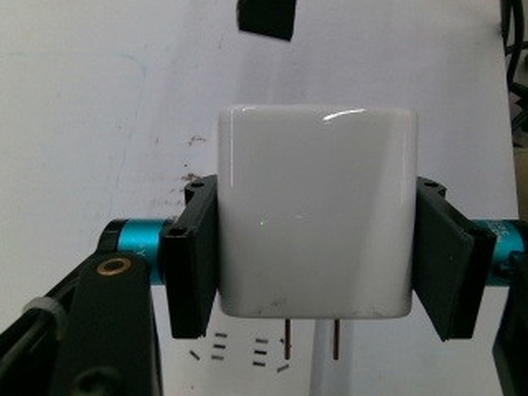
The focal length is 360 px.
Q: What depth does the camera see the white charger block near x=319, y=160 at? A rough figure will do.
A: 9 centimetres.
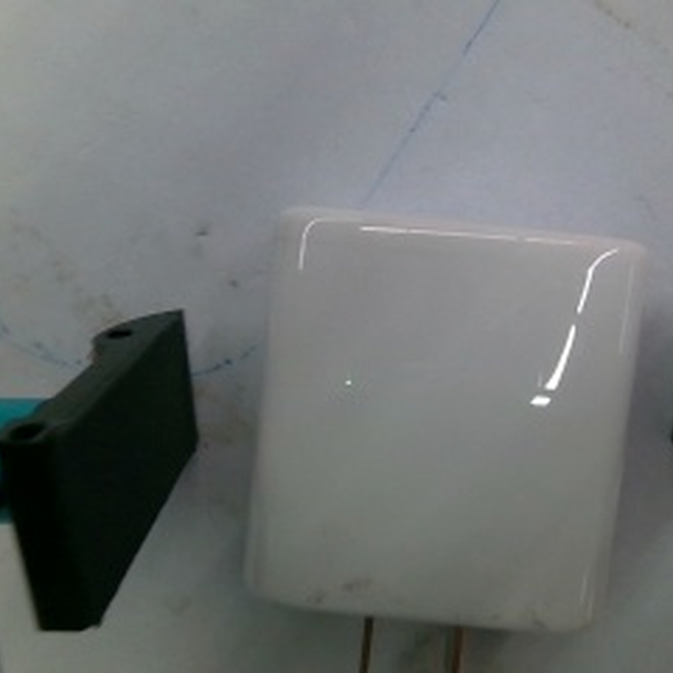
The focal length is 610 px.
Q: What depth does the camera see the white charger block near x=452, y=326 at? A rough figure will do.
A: 7 centimetres.
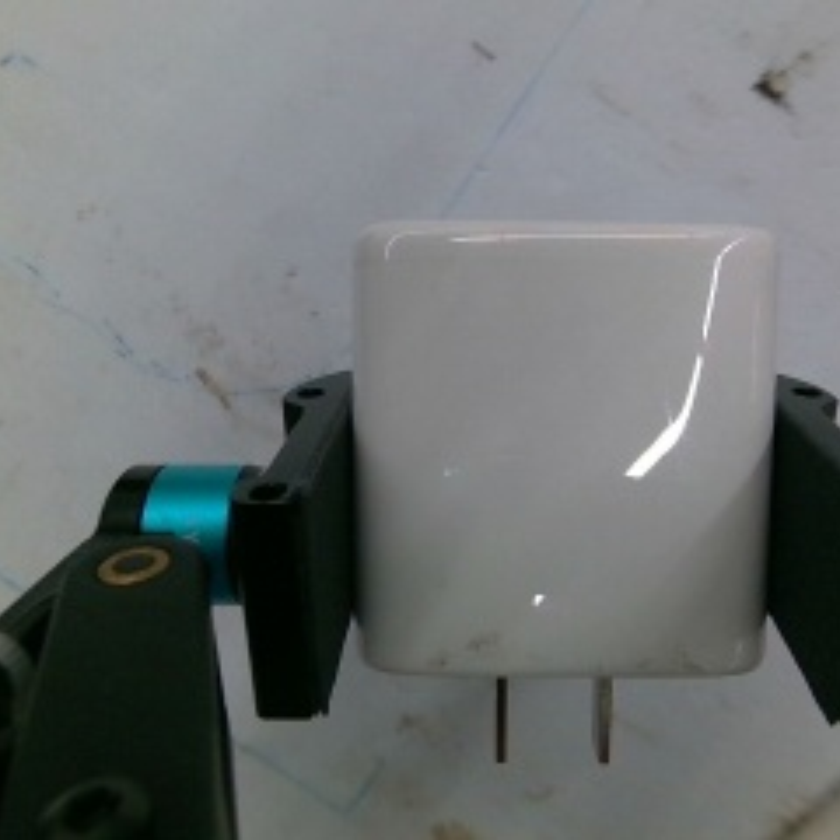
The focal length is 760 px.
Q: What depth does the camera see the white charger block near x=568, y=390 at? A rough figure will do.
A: 9 centimetres.
